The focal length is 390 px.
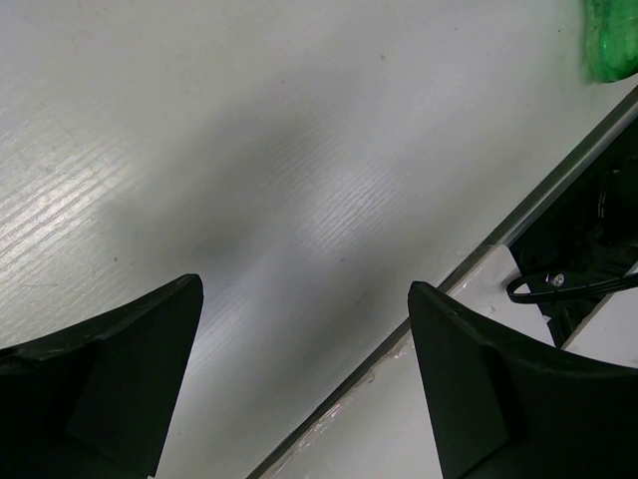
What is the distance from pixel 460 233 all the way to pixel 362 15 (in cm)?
14.3

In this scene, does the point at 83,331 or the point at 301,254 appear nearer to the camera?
the point at 83,331

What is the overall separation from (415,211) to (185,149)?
13.6 centimetres

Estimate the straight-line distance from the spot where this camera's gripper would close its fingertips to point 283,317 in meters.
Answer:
0.075

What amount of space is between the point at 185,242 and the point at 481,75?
0.671ft

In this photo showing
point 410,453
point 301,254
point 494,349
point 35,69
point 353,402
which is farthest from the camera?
point 410,453

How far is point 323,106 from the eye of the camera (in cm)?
20.8

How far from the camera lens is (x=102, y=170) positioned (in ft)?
0.573

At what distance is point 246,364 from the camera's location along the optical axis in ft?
0.703

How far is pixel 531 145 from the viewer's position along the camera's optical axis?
0.879 feet

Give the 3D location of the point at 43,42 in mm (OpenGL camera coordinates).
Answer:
(-114, 83, -160)

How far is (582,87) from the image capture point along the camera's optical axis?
278 millimetres

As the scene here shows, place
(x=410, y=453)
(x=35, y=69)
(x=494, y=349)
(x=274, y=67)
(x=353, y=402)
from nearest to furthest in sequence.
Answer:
1. (x=494, y=349)
2. (x=35, y=69)
3. (x=274, y=67)
4. (x=353, y=402)
5. (x=410, y=453)

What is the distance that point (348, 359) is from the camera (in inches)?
9.38

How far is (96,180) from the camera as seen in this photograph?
0.174 m

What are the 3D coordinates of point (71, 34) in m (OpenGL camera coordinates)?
(-0.104, 0.088, -0.163)

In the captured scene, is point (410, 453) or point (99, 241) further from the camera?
point (410, 453)

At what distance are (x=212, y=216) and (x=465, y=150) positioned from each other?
16.1 cm

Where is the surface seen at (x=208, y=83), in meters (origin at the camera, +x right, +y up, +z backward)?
(-0.053, 0.076, -0.186)

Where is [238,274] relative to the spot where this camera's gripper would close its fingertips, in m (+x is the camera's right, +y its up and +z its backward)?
(-0.036, 0.000, -0.056)

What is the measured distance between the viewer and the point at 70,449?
74 mm

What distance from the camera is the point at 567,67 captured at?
27.0 centimetres

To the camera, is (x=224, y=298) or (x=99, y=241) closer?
(x=99, y=241)

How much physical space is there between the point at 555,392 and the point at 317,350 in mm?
181

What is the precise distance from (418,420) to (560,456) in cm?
22.1

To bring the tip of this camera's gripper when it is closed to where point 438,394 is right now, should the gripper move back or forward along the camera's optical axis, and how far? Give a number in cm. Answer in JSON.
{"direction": "back", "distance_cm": 3.8}

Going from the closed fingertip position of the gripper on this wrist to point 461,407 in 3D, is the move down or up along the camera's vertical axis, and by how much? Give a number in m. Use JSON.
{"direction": "down", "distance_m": 0.023}
